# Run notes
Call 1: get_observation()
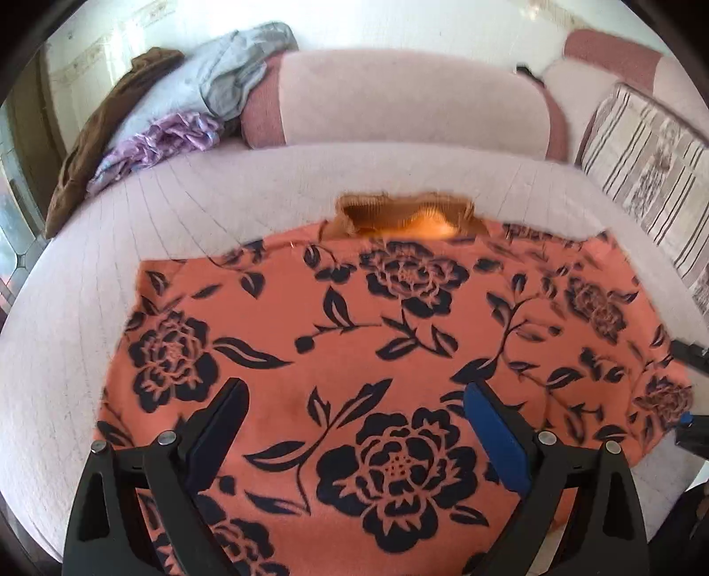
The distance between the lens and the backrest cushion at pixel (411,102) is 439 mm.
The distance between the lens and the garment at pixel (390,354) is 151 mm.
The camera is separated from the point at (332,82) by 415 mm.
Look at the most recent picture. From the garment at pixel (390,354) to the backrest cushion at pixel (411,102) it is 533 mm.
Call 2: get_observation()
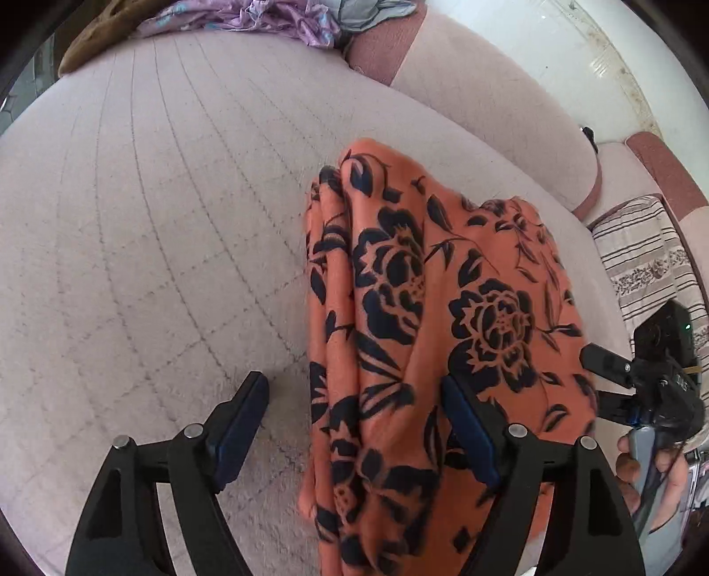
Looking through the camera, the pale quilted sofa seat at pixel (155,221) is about 115 mm away.
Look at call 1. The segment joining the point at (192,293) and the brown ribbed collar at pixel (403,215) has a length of 198 mm.
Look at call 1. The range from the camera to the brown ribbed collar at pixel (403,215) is 250 mm.
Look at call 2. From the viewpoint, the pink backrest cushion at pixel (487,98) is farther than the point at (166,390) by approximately 318 mm.
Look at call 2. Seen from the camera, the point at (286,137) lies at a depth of 191 mm.
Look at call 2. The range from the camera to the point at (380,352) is 95 mm.
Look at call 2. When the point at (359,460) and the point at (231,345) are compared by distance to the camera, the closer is the point at (359,460).
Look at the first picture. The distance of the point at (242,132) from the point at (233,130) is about 25 mm.
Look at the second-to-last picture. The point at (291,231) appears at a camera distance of 235 mm.
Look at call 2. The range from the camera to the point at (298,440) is 99 mm.
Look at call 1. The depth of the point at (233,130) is 477 mm.
